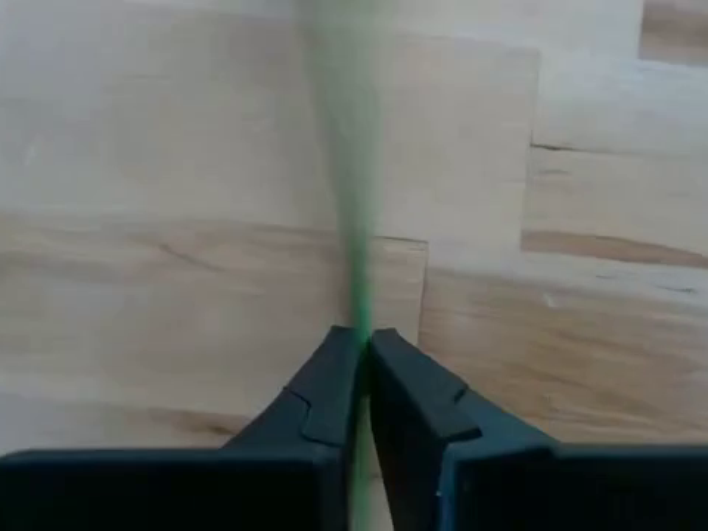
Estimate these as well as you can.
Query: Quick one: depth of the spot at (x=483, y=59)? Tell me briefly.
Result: 9.1 cm, roughly.
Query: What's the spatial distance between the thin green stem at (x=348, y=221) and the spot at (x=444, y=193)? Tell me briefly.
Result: ~1.9 cm
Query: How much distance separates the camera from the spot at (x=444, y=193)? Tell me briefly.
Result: 9.1 cm from the camera.
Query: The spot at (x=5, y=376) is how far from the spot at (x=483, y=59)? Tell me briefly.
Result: Just about 10.5 cm.
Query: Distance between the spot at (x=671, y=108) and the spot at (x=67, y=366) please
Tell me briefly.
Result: ~12.4 cm
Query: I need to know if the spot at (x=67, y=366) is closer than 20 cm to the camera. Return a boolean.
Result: true
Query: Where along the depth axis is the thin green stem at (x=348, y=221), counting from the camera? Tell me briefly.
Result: Around 8.9 cm.
